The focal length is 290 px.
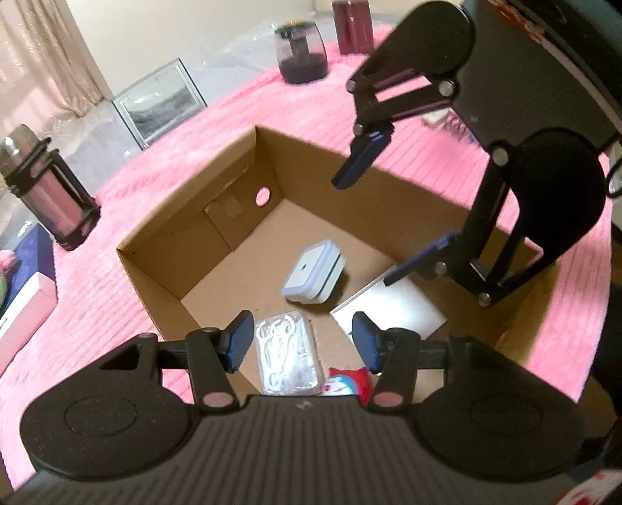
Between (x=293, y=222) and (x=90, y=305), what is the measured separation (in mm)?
362

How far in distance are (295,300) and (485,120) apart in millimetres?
248

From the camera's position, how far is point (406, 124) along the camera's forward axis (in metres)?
0.46

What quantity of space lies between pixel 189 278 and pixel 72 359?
0.26 metres

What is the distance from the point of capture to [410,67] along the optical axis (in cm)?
12.2

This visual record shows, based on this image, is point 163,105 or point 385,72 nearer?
point 385,72

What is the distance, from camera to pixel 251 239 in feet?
1.26

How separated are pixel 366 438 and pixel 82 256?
606 mm

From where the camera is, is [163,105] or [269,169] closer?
[269,169]

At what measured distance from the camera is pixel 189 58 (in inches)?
41.04

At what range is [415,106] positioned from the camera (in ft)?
0.43

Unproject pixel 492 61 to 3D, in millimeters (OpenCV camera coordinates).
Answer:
(76, -75, 81)

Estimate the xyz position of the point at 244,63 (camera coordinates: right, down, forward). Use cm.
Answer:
(-20.8, -63.5, 85.3)

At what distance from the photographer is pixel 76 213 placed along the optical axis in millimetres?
466

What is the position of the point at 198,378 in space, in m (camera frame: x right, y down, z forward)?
(-0.029, 0.035, 0.069)

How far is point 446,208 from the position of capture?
20.3 centimetres

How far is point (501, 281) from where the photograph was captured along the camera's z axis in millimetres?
118

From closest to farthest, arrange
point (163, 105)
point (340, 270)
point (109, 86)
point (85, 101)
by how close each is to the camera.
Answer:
point (340, 270) → point (163, 105) → point (109, 86) → point (85, 101)

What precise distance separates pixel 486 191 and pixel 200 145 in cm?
54.5

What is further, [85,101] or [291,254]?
[85,101]

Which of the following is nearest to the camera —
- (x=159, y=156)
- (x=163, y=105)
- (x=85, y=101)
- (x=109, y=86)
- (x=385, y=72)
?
(x=385, y=72)

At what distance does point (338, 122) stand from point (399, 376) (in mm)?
500

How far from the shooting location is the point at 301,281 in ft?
0.93
